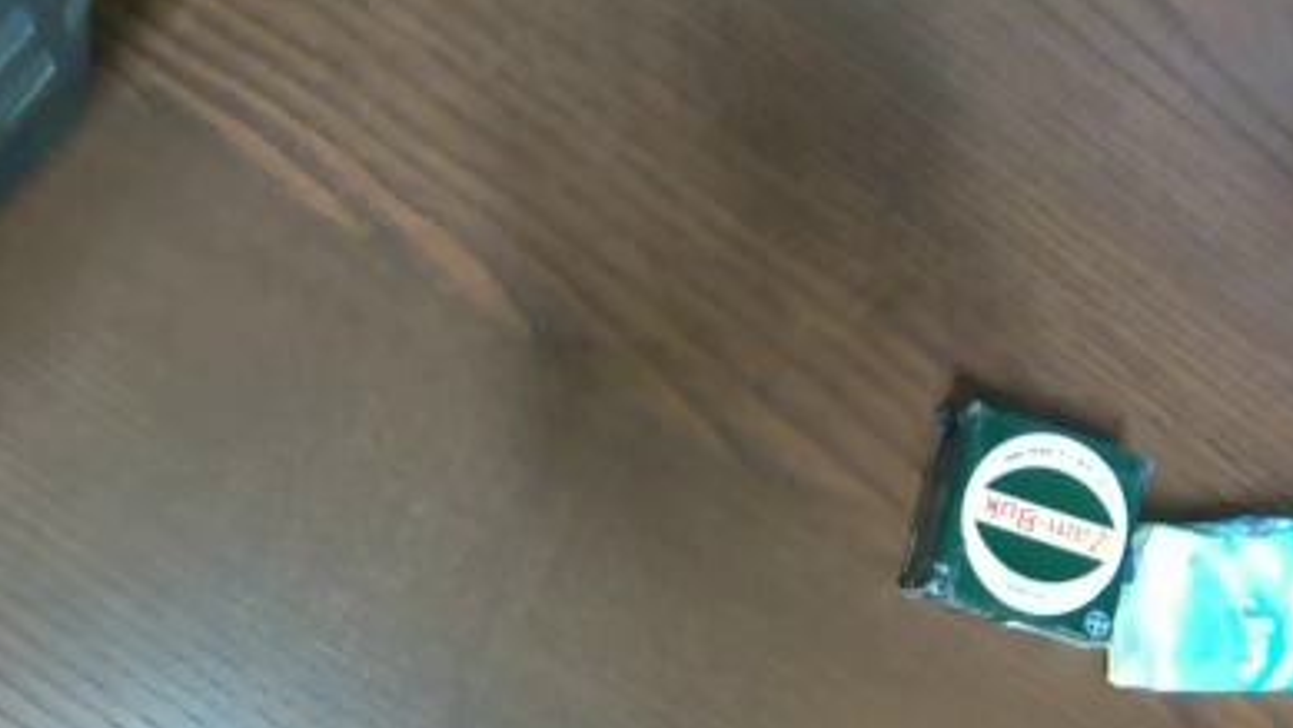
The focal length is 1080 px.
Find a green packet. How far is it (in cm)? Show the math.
Position in the image: (1035, 490)
Edge pixels: (927, 495), (1125, 550)
Span in the image = sqrt((1125 - 927)**2 + (550 - 495)**2) = 205 px
True span ~ 6.3 cm
Distance from the camera = focal length * true span / span in the image = 1080 * 6.3 / 205 = 33.2 cm
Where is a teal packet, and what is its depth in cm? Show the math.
Position in the image: (1234, 623)
Edge pixels: (1234, 523), (1234, 693)
Span in the image = 693 - 523 = 170 px
True span ~ 5.3 cm
Distance from the camera = focal length * true span / span in the image = 1080 * 5.3 / 170 = 33.7 cm
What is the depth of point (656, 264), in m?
0.349
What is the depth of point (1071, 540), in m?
0.332
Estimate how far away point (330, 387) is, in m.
0.331
